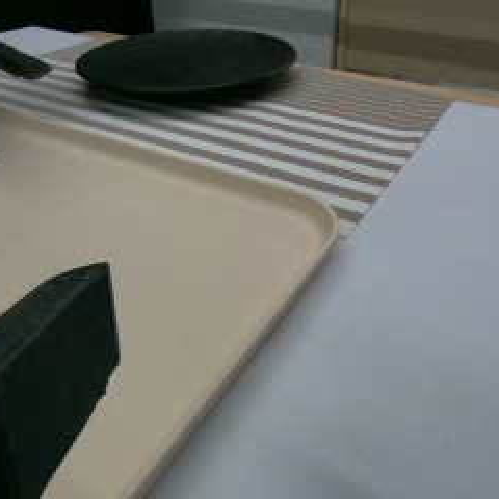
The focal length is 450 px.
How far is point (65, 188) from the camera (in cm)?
27.4
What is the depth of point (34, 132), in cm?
33.5
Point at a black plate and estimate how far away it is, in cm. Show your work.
Location: (188, 61)
Opposite edges: (78, 71), (295, 52)
Apparent size = √((295 − 78)² + (71 − 52)²) = 218 px
Real size ≈ 20.2 cm
Depth = focal length × real size / apparent size = 450 × 20.2 / 218 = 41.7 cm
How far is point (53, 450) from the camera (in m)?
0.067
